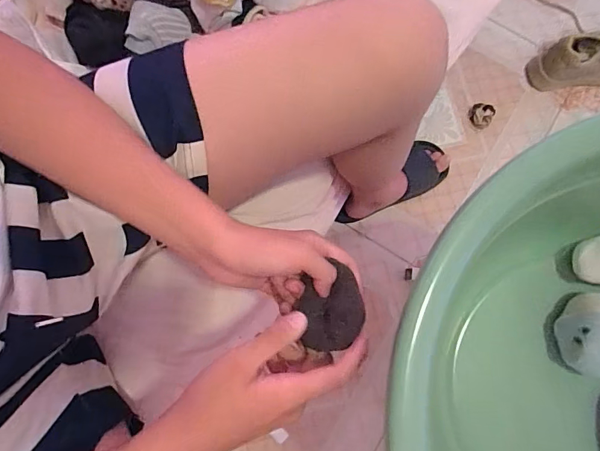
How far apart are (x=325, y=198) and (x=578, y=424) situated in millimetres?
392

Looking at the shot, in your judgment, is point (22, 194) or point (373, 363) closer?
point (22, 194)

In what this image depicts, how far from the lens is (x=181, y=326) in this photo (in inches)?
18.65

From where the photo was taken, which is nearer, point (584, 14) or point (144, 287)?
point (144, 287)

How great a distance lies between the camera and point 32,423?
0.356 meters

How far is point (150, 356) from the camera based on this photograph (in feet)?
1.539

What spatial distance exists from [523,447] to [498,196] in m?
0.321

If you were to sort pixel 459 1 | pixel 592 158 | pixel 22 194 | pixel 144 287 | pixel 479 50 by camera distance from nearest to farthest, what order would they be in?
1. pixel 592 158
2. pixel 22 194
3. pixel 144 287
4. pixel 459 1
5. pixel 479 50

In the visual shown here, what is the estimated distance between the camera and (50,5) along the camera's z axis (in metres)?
0.546

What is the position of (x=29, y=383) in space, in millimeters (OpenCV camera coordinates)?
(-248, 145, 368)

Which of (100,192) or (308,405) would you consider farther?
(308,405)

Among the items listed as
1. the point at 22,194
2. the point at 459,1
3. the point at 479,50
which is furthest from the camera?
the point at 479,50

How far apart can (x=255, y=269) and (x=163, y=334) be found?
205mm

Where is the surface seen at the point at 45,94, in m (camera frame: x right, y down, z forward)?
(-0.201, -0.103, 0.316)

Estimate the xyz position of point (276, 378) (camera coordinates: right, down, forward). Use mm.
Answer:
(-17, 113, 298)

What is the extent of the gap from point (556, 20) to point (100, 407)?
1.175 meters

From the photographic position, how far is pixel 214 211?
0.332 metres

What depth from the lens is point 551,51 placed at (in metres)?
0.872

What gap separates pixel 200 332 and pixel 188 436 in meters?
0.202

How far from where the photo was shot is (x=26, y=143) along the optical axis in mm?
323

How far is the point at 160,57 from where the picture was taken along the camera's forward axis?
0.370 m

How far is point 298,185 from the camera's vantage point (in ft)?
1.725

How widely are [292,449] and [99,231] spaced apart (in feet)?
2.052
